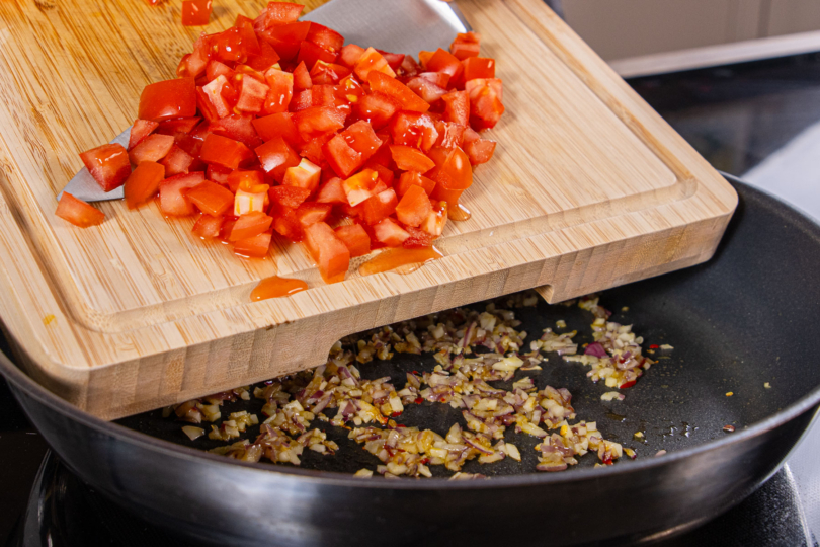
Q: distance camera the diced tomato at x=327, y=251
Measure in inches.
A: 14.5in
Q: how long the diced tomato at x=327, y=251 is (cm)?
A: 2.0cm
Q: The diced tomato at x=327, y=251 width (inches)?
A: 0.4in
